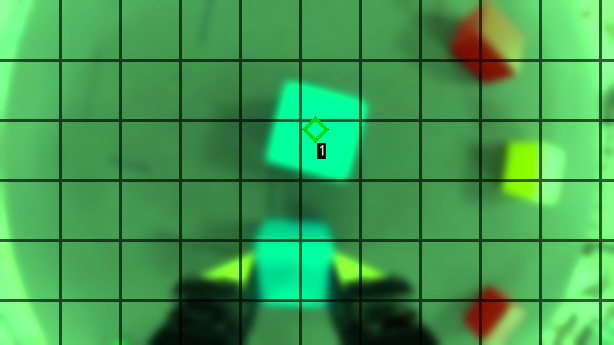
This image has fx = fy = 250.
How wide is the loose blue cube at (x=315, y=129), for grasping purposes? 3 cm
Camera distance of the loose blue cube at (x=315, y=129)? 8 cm
